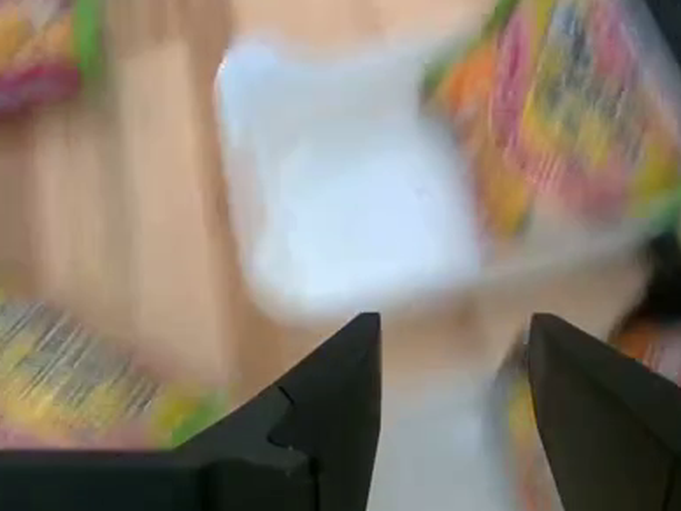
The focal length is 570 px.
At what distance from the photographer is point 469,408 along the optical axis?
0.27 m

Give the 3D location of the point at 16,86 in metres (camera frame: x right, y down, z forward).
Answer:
(-0.193, -0.101, 0.359)

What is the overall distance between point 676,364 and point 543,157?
0.11 metres

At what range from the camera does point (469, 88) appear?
0.28 meters

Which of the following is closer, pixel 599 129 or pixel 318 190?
pixel 599 129

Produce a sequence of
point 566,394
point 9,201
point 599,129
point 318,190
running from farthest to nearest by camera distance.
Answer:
1. point 9,201
2. point 318,190
3. point 599,129
4. point 566,394

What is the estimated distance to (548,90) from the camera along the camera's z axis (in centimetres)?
25.3

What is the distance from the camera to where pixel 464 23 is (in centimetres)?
35.2

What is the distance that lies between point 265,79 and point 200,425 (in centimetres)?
17.7

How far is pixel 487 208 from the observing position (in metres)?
0.29

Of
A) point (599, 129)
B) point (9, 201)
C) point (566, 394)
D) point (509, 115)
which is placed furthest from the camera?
point (9, 201)

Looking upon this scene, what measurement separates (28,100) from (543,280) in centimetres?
33.3

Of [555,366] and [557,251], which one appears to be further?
[557,251]

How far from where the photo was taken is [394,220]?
0.31 metres

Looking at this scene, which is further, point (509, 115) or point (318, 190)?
point (318, 190)

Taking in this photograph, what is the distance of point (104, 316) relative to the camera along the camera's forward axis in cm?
32.2

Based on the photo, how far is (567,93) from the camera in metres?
0.25

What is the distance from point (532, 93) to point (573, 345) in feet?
0.66

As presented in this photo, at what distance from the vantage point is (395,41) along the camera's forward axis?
0.35 meters

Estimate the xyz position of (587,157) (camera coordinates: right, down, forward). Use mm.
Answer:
(110, -44, 241)

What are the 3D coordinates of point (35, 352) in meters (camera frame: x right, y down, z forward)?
(-0.141, 0.045, 0.282)

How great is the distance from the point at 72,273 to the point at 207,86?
13.6 centimetres

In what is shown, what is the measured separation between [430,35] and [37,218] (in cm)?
26.0
